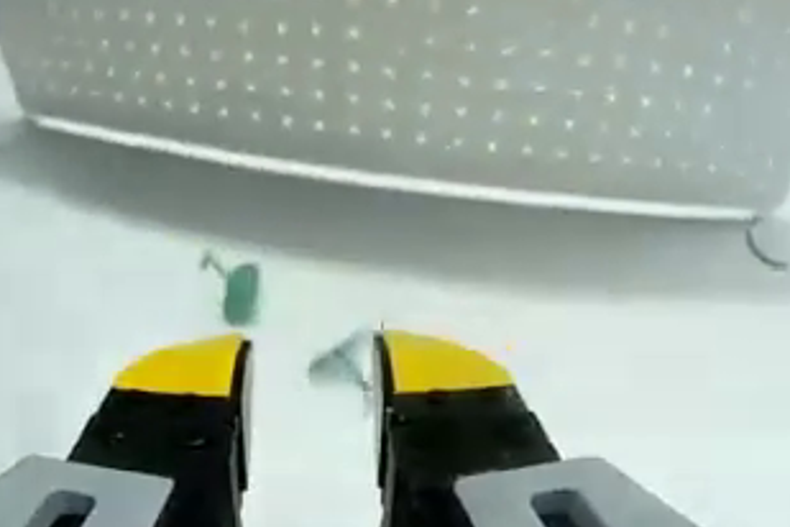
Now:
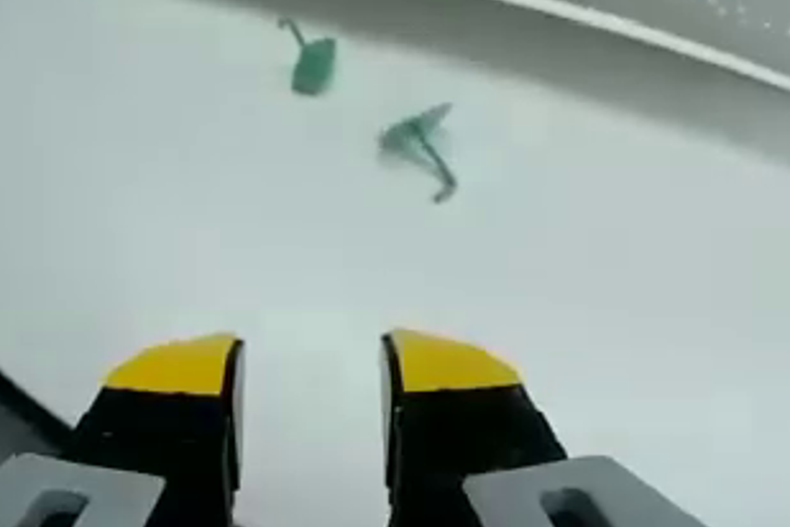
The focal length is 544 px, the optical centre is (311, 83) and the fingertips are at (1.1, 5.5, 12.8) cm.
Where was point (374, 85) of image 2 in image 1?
[300, 316]
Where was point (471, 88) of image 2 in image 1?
[396, 299]
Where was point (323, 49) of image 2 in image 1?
[247, 276]
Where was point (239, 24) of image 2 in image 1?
[167, 248]
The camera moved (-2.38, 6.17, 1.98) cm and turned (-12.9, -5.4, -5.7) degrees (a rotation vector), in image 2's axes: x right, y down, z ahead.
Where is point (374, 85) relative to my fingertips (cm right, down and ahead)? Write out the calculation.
Match in image 1: (300, 316)
Lens distortion: too large to triangulate
Depth ~ 31.4 cm
Right of the camera = (x - centre x) * depth / focal length = (374 - 311) * 31.4 / 544 = 3.6 cm
Down from the camera = (y - centre y) * depth / focal length = (85 - 83) * 31.4 / 544 = 0.1 cm
From the fingertips = (right, down, depth) - fingertips = (3.6, 0.1, 31.4) - (1.1, 5.5, 12.8) = (2.5, -5.4, 18.6) cm
Between the fingers? no
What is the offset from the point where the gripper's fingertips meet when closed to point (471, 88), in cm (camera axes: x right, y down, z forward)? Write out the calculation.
Match in image 1: (396, 299)
Lens distortion: too large to triangulate
Depth ~ 31.2 cm
Right of the camera ~ 9.5 cm
Down from the camera ~ 0.3 cm
From the fingertips = (right, down, depth) - fingertips = (9.5, 0.3, 31.2) - (1.1, 5.5, 12.8) = (8.4, -5.2, 18.4) cm
Between the fingers? no
